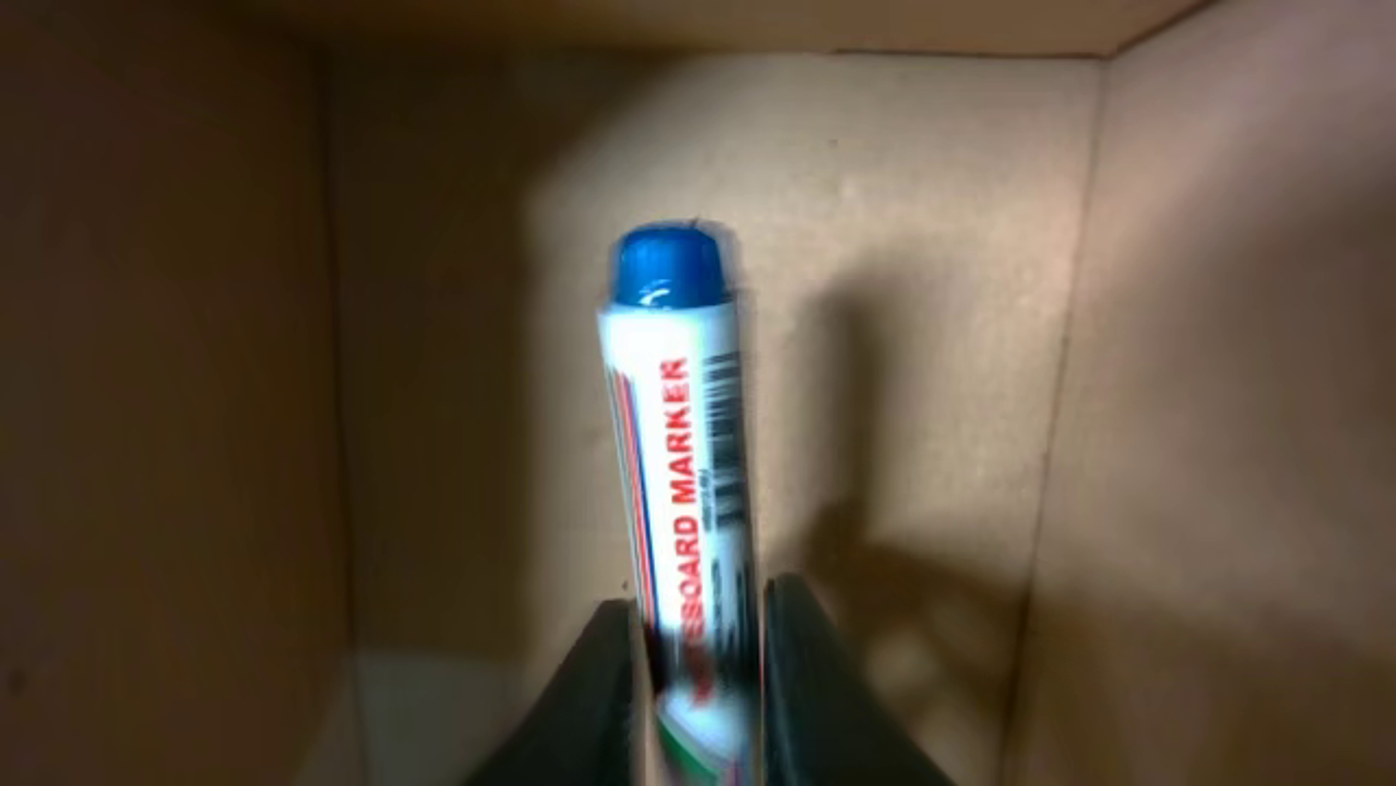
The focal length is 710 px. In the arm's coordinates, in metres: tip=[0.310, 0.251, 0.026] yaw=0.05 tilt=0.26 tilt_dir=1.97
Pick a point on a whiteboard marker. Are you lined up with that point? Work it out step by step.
Whiteboard marker: at (681, 472)
Spot straight below the gripper: (690, 650)
Offset right in the image ≈ 0.000 m
Offset up in the image ≈ 0.029 m
Image right, in the arm's axes = (cos(yaw), sin(yaw)) = (cos(0.05), sin(0.05)) = (0.999, 0.050)
Image up, in the arm's axes = (-sin(yaw), cos(yaw)) = (-0.050, 0.999)
Move = offset right × image right + offset up × image up = 0.000 × (0.999, 0.050) + 0.029 × (-0.050, 0.999) = (-0.001, 0.029) m
Goal = tip + move = (0.310, 0.251) + (-0.001, 0.029) = (0.309, 0.280) m
Length of the move = √((-0.001)² + 0.029²) = 0.029 m
Lined up (within 0.02 m)? 0.029 ≥ 0.02, so no
